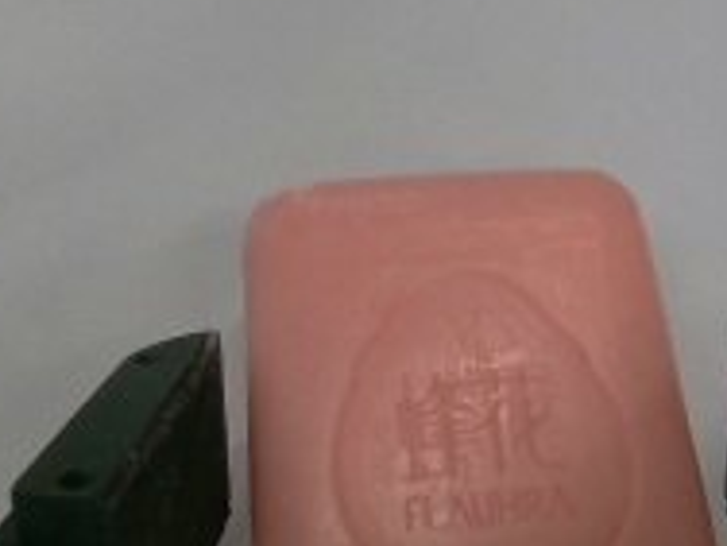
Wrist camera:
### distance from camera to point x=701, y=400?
Relative to the camera, point x=701, y=400 sits at a depth of 12 centimetres.

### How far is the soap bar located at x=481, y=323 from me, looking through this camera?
From the lens, the soap bar located at x=481, y=323 is about 10 centimetres away.

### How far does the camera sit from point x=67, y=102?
Point x=67, y=102 lies at roughly 15 centimetres from the camera.

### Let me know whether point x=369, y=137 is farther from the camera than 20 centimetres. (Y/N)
N

